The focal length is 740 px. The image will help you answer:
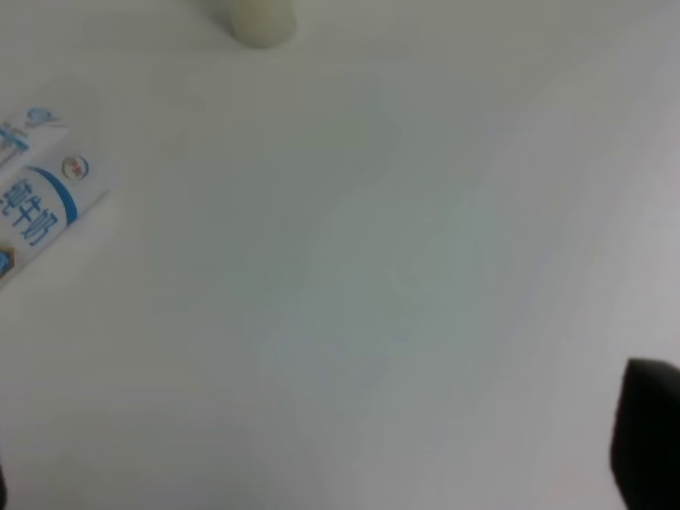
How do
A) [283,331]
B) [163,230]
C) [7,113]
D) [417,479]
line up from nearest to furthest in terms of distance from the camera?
[417,479] < [283,331] < [163,230] < [7,113]

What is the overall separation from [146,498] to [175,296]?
11.7 centimetres

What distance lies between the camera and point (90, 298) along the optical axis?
43.9cm

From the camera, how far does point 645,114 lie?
18.91 inches

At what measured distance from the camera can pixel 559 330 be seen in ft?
1.309

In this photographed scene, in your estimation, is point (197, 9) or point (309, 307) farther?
point (197, 9)

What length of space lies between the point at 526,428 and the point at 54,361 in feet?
0.848

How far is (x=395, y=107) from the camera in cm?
50.5

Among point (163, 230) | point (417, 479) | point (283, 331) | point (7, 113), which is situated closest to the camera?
point (417, 479)

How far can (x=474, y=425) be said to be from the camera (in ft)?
1.225

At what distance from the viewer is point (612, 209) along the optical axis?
1.446 feet

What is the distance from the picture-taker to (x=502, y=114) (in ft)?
1.613

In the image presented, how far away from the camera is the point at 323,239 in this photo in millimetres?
447

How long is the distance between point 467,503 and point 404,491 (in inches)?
1.19

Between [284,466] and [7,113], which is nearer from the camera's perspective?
[284,466]

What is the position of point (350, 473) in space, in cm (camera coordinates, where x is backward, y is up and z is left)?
(-36.5, -10.8, -0.5)

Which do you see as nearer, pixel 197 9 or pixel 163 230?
pixel 163 230

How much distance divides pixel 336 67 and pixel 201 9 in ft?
0.429

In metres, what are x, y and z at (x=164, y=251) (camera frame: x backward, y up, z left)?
(-0.454, 0.002, 0.107)

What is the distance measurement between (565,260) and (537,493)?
0.448 feet

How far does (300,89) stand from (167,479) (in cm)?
28.1

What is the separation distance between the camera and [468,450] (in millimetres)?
366

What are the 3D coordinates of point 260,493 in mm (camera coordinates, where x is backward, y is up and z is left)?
(-364, -117, 39)
